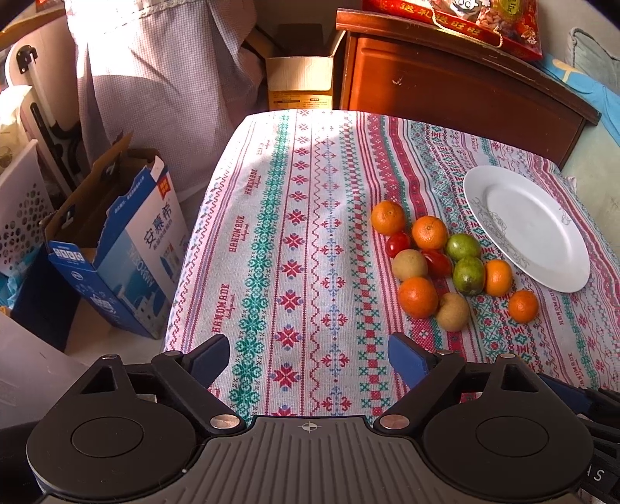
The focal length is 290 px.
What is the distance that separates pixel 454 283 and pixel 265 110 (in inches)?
20.12

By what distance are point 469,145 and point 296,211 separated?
313 mm

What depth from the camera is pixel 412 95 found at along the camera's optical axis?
35.7 centimetres

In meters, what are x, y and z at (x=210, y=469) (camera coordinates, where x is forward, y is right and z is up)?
(0.043, -0.019, -0.039)

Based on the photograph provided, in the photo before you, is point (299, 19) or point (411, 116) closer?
point (411, 116)

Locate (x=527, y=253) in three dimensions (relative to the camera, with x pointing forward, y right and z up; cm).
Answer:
(25.1, 23.6, 1.5)

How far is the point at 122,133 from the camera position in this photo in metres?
0.388

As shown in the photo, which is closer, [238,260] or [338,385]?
[338,385]

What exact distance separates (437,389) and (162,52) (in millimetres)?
542

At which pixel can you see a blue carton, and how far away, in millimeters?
[116, 248], 357 millimeters

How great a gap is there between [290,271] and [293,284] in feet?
0.039

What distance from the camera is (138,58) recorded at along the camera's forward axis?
0.317 meters

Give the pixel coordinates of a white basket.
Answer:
(19, 216)

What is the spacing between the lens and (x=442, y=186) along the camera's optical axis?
0.302 m

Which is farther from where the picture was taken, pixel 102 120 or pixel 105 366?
pixel 102 120

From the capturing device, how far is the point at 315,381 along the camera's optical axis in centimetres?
17.5

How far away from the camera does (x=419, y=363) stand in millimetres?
101

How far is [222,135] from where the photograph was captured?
1.582 feet

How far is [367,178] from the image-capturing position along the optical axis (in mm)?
305
